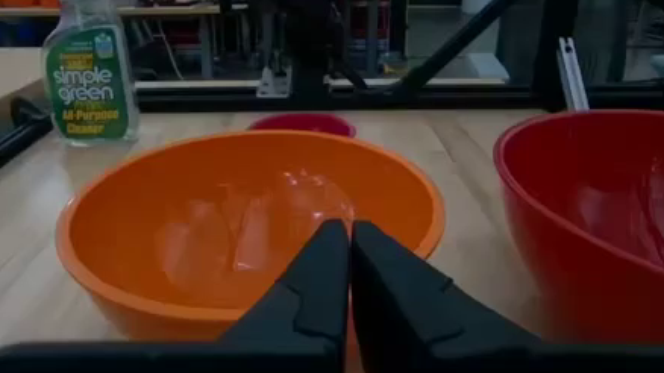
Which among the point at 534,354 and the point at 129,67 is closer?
the point at 534,354

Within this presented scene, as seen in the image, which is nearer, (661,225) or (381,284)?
(381,284)

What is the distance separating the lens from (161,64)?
11.131 ft

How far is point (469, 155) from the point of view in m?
0.60

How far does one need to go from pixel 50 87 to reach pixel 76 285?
32.7cm

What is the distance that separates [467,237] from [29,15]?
295.6 cm

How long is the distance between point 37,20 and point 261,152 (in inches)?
121.44

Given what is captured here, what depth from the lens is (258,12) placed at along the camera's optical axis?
51.7 centimetres

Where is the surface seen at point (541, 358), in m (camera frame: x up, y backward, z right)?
(-0.014, -0.040, 0.017)

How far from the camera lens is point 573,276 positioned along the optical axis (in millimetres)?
248

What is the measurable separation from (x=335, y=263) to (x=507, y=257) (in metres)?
0.36

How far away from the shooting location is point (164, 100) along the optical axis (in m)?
0.75

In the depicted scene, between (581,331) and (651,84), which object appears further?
(651,84)

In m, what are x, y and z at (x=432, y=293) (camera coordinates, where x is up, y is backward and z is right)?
(-0.015, -0.073, 0.015)

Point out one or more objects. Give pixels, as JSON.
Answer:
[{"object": "orange bowl", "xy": [250, 225]}]

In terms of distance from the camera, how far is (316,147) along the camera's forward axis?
36.3cm

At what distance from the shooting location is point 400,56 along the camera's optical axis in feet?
11.55

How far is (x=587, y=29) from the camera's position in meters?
0.74
